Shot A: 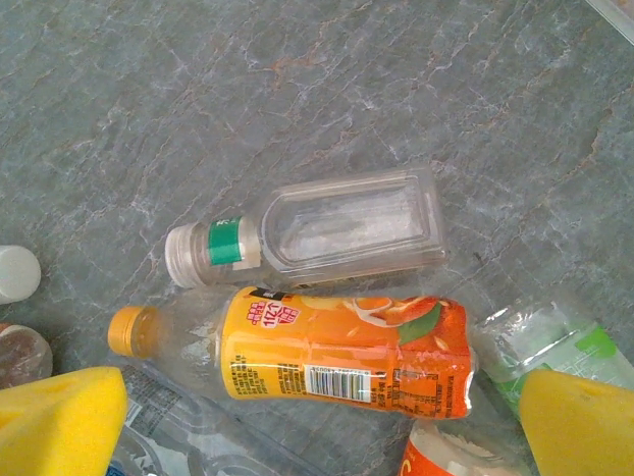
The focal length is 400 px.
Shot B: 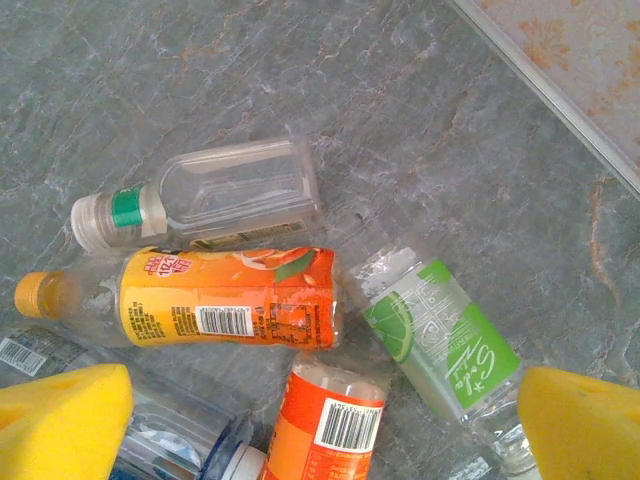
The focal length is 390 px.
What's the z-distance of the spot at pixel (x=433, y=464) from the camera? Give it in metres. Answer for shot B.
0.247 m

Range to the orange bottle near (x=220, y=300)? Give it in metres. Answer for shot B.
0.220 m

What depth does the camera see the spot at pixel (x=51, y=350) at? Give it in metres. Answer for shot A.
0.291 m

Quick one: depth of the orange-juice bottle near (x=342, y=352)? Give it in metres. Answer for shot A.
0.195 m

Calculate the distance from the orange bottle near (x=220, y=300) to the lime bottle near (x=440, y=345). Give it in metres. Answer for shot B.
0.123 m

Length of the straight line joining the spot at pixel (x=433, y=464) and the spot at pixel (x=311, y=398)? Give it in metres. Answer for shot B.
0.106 m

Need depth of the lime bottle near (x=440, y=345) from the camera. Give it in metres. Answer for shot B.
0.209 m

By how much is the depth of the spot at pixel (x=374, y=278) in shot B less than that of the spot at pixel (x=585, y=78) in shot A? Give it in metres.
0.042 m

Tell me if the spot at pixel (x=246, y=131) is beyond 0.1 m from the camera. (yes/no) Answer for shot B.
yes

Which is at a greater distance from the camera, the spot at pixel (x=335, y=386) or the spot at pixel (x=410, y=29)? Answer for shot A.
the spot at pixel (x=410, y=29)

